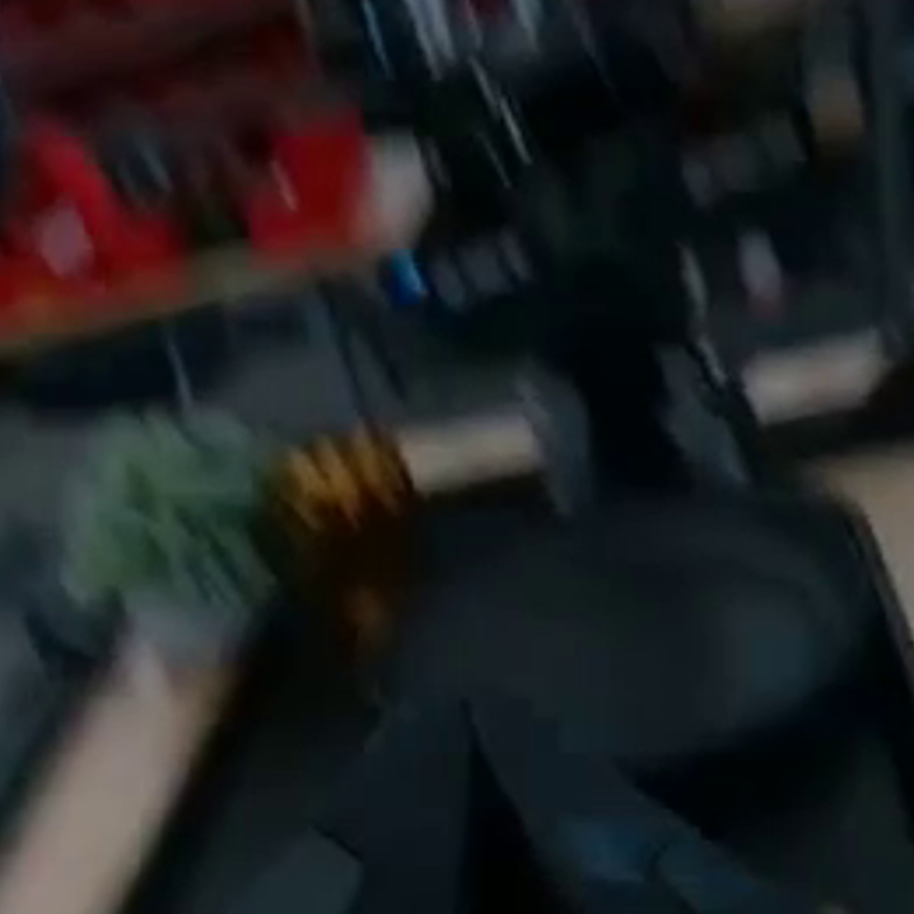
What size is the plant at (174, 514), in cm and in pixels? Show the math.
Real size ≈ 11.5 cm
Edges: (71, 514), (260, 514)
Apparent size = 260 - 71 = 189 px
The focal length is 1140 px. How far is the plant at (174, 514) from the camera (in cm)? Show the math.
Depth = focal length * real size / apparent size = 1140 * 11.5 / 189 = 69.4 cm
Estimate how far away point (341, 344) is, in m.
2.619
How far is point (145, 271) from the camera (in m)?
2.150
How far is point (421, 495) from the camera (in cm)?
80.0
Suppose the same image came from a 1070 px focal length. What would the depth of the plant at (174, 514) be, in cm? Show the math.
Depth = focal length * real size / apparent size = 1070 * 11.5 / 189 = 65.1 cm
